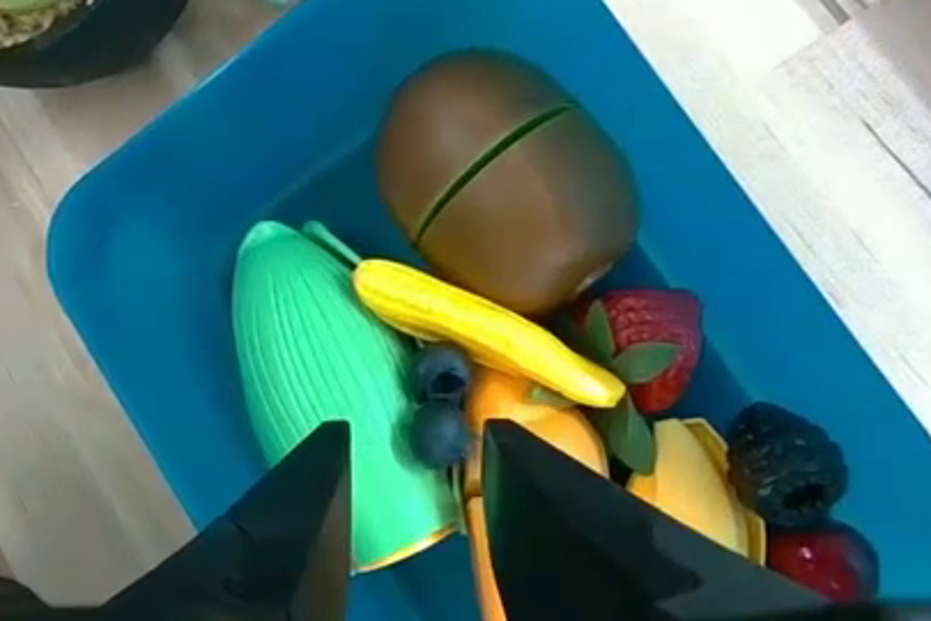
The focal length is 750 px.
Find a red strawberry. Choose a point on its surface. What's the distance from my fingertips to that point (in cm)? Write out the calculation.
Where the fingertips would meet: pixel (427, 450), depth ≈ 10.9 cm
Red strawberry: pixel (640, 325), depth ≈ 17.1 cm
Ahead = object depth − fingertip depth = 17.1 − 10.9 = 6.2 cm
Right of the fingertips ≈ 5.5 cm
Down from the fingertips ≈ -1.8 cm
Straight-line distance = √(ahead² + right² + down²) = √(6.2² + 5.5² + (-1.8)²) = 8.5 cm
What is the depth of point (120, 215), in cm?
17.6
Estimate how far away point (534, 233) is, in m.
0.165
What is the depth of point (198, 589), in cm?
6.0
